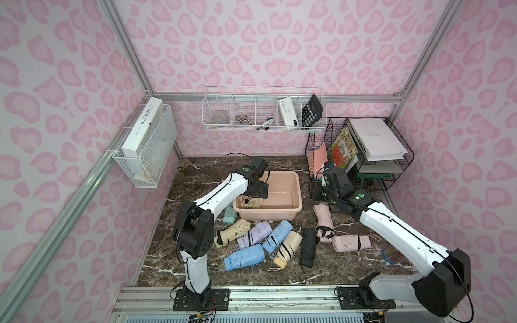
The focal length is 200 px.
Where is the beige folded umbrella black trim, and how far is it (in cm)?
(242, 226), 87.1 cm
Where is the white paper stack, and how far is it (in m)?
(378, 142), 0.955 m
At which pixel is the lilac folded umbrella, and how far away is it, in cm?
(258, 231), 88.3 cm
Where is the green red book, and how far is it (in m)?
(344, 148), 1.036 m
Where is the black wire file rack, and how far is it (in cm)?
(371, 152), 89.5 cm
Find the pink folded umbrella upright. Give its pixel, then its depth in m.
(324, 229), 0.872 m
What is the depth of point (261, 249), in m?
0.831
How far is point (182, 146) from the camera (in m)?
1.214
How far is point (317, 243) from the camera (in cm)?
87.3
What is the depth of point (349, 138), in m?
1.007
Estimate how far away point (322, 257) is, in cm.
84.9
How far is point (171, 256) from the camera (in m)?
0.861
